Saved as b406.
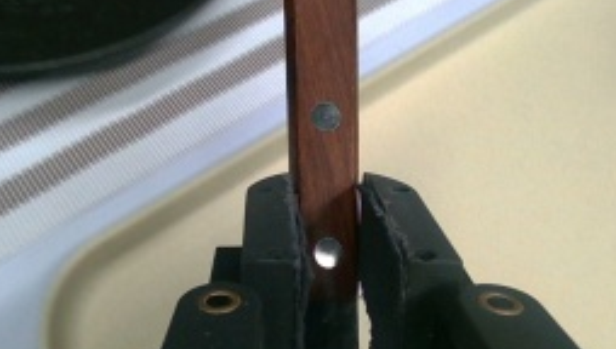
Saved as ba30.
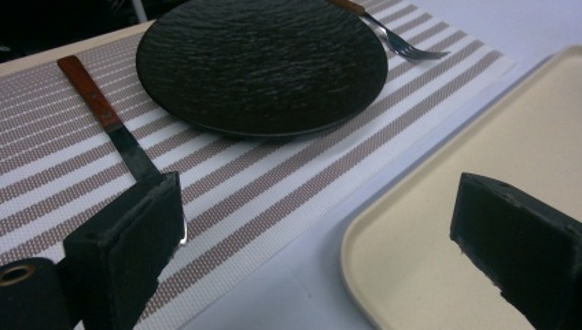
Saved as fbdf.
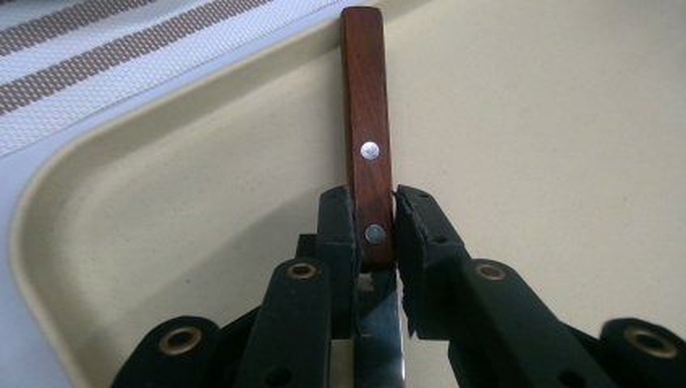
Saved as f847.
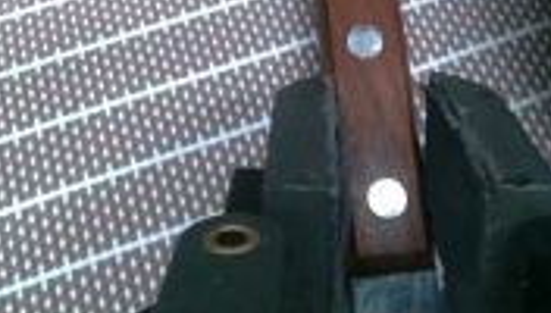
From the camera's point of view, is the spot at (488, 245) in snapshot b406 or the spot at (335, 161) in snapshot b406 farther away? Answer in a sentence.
Depth comparison of the spot at (335, 161) in snapshot b406 and the spot at (488, 245) in snapshot b406: the farther is the spot at (488, 245) in snapshot b406.
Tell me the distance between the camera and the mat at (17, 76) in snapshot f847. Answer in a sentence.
The depth at the mat at (17, 76) in snapshot f847 is 12.3 cm.
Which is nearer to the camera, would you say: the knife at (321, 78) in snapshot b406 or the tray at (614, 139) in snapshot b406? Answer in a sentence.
The nearer to the camera, of the knife at (321, 78) in snapshot b406 and the tray at (614, 139) in snapshot b406, is the knife.
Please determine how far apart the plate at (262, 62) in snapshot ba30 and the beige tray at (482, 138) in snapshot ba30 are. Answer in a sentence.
Going straight from the plate at (262, 62) in snapshot ba30 to the beige tray at (482, 138) in snapshot ba30 covers 19.3 cm.
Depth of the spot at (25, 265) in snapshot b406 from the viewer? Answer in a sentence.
The spot at (25, 265) in snapshot b406 appears at a camera distance of 16.9 cm.
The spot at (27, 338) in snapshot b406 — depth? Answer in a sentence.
The distance from the camera to the spot at (27, 338) in snapshot b406 is 15.9 cm.
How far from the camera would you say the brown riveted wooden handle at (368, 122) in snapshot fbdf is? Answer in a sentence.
The z-distance from the camera to the brown riveted wooden handle at (368, 122) in snapshot fbdf is 9.9 cm.
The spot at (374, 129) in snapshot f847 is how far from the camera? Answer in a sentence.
The depth of the spot at (374, 129) in snapshot f847 is 9.1 cm.
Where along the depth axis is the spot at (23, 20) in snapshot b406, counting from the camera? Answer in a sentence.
The estimated depth of the spot at (23, 20) in snapshot b406 from the camera is 19.6 cm.
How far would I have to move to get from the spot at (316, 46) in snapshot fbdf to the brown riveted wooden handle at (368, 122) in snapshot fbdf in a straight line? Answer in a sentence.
The real-world distance between the spot at (316, 46) in snapshot fbdf and the brown riveted wooden handle at (368, 122) in snapshot fbdf is approximately 6.2 cm.
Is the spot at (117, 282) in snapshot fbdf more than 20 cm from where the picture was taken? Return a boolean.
false
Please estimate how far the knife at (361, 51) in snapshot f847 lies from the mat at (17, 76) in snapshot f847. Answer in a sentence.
The vector from the knife at (361, 51) in snapshot f847 to the mat at (17, 76) in snapshot f847 has a length of 6.5 cm.
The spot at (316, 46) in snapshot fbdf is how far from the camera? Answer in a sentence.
The camera is separated from the spot at (316, 46) in snapshot fbdf by 14.2 cm.
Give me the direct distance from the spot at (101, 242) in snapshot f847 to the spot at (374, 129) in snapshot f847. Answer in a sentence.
Going straight from the spot at (101, 242) in snapshot f847 to the spot at (374, 129) in snapshot f847 covers 4.9 cm.
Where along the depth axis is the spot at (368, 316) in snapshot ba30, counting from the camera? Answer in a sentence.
By my estimate, the spot at (368, 316) in snapshot ba30 is 14.6 cm from the camera.
